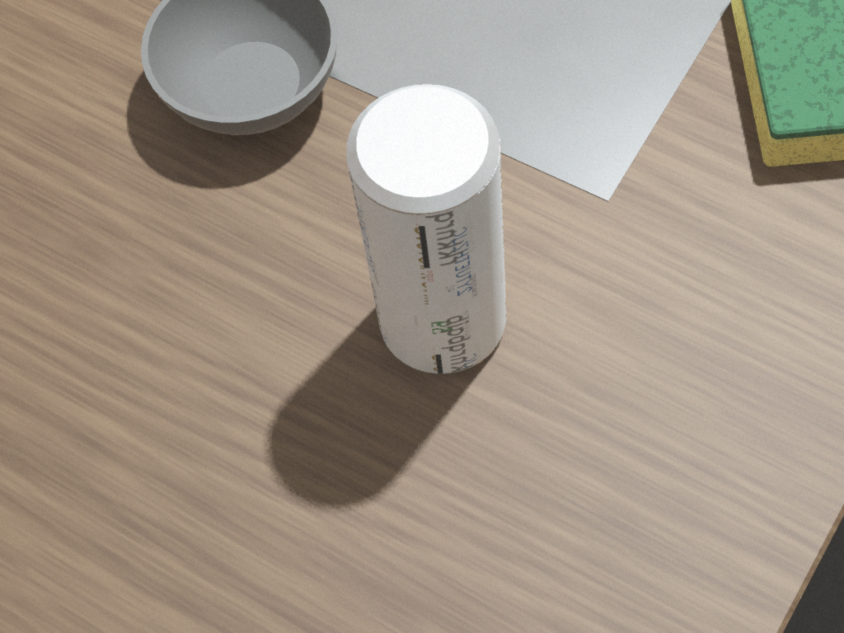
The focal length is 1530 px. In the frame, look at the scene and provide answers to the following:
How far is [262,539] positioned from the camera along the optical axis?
0.600m

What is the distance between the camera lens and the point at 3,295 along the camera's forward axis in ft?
2.162

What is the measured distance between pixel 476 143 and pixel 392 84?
0.612 feet

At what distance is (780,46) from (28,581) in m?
0.385

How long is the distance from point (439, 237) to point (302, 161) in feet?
0.559

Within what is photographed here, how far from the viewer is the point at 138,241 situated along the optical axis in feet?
2.189

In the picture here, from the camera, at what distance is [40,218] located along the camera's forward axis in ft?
2.218

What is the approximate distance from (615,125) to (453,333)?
5.73 inches

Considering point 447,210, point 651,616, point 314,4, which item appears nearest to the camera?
point 447,210

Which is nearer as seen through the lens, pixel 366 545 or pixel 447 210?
pixel 447 210

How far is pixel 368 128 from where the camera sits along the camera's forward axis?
525 millimetres

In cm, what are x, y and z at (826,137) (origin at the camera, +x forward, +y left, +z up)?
(64.5, -17.1, 7.6)

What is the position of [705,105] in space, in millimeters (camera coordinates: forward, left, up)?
(681, -126, 94)

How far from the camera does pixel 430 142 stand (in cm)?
52.0

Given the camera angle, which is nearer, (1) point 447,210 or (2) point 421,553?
(1) point 447,210

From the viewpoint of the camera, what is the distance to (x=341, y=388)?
62.8 cm

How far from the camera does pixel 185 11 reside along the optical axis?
694 millimetres
